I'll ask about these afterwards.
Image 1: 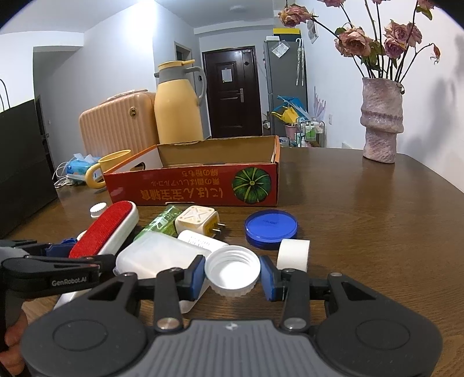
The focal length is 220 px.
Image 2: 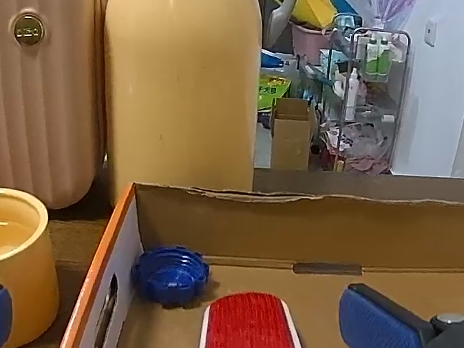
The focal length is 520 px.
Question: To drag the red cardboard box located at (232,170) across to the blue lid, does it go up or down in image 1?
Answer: down

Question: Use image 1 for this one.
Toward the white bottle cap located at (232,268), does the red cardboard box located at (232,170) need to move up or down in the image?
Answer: down

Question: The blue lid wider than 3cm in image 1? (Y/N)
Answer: Y

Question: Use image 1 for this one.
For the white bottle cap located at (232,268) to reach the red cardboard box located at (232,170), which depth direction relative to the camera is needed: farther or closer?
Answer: farther

